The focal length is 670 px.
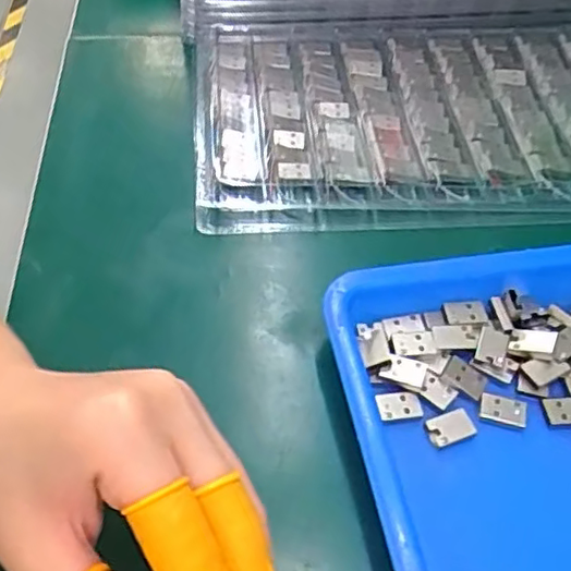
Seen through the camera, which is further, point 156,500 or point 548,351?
point 548,351

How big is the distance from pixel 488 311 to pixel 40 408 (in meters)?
0.205

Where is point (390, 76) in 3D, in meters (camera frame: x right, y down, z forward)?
(0.063, -0.127, 0.418)

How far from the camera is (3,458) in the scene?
0.189m

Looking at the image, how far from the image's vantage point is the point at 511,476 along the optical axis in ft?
0.897

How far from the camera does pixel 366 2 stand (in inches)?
17.59

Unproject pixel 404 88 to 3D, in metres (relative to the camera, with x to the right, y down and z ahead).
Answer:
(0.069, -0.116, 0.407)

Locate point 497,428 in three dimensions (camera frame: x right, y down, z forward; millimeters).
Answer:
(86, 59, 284)

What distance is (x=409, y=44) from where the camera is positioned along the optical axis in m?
0.445

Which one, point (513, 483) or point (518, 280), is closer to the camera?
point (513, 483)

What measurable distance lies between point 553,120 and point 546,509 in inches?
8.96

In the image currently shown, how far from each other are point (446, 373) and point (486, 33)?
26.7 centimetres

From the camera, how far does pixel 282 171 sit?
1.230 ft

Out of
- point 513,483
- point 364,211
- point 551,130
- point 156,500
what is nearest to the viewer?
point 156,500

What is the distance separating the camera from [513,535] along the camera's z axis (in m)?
0.260

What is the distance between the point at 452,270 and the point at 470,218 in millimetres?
59

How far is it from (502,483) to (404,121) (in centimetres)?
21.2

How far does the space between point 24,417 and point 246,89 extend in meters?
0.269

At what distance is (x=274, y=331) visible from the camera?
31.2cm

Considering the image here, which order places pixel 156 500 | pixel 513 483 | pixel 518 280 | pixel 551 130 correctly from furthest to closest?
pixel 551 130
pixel 518 280
pixel 513 483
pixel 156 500

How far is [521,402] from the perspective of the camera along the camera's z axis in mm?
289

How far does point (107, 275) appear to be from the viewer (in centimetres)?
32.7
